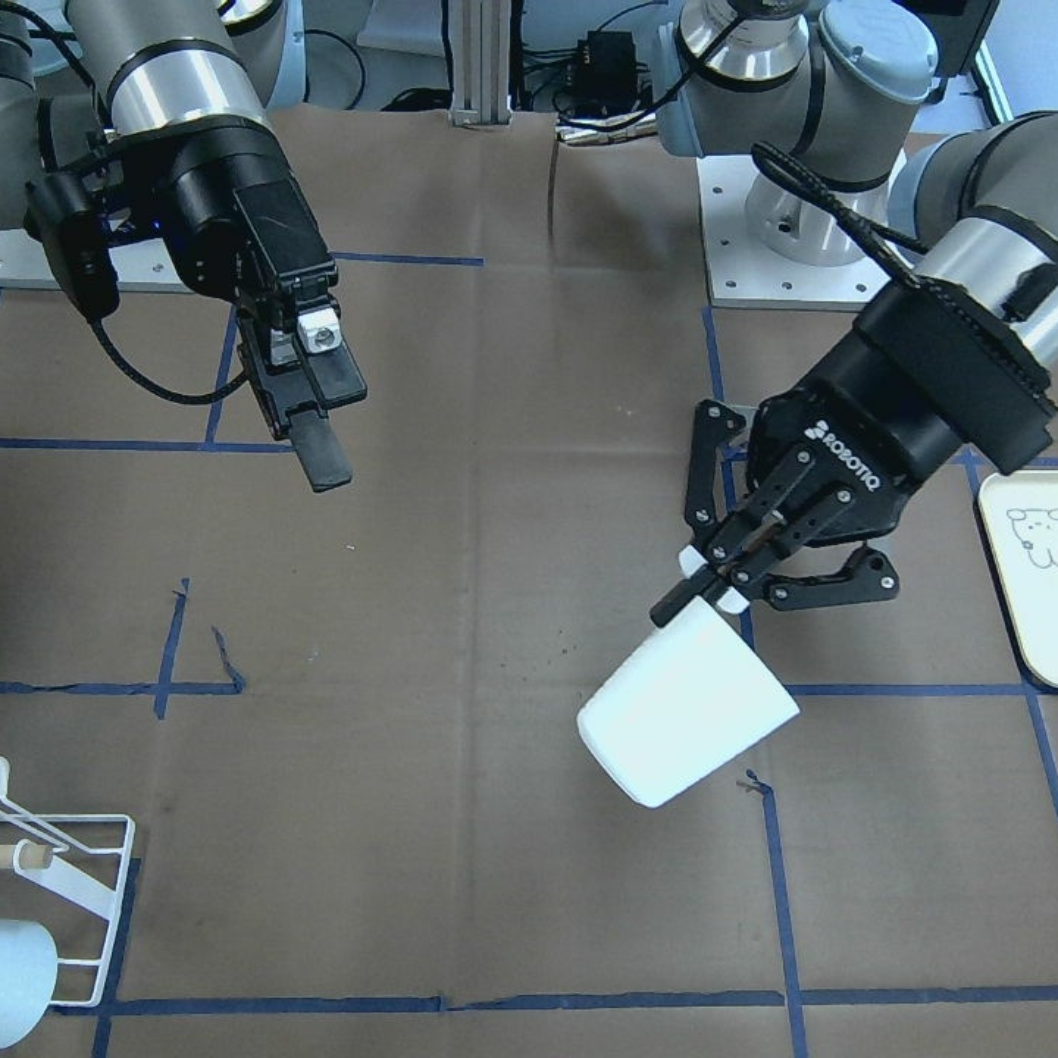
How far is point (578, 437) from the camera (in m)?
0.987
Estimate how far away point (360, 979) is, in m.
0.741
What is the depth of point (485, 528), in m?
0.934
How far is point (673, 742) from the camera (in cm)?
45.7
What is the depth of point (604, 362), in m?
1.037
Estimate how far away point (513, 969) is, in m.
0.745
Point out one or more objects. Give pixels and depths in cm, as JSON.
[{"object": "aluminium frame post", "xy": [479, 30], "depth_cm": 109.0}]
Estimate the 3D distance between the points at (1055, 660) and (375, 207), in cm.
82.4
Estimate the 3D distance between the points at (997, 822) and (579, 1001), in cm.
36.3
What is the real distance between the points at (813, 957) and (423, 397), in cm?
60.0
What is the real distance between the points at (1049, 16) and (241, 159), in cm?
281.6
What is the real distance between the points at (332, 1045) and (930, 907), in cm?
45.5
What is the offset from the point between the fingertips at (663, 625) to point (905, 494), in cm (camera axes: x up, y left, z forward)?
6.1, -10.7, -2.2
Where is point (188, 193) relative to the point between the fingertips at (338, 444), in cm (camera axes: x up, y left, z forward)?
12.1, 7.2, -0.4
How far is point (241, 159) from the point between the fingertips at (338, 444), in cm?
14.8
